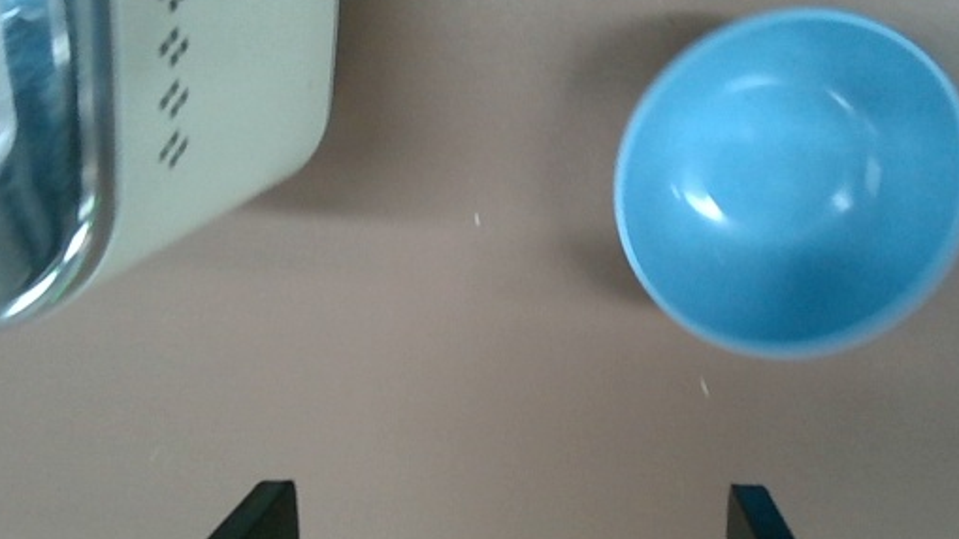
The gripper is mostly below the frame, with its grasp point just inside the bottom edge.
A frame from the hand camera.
Is 310 millimeters more than the distance from the fingertips to the blue bowl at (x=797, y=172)?
A. No B. Yes
B
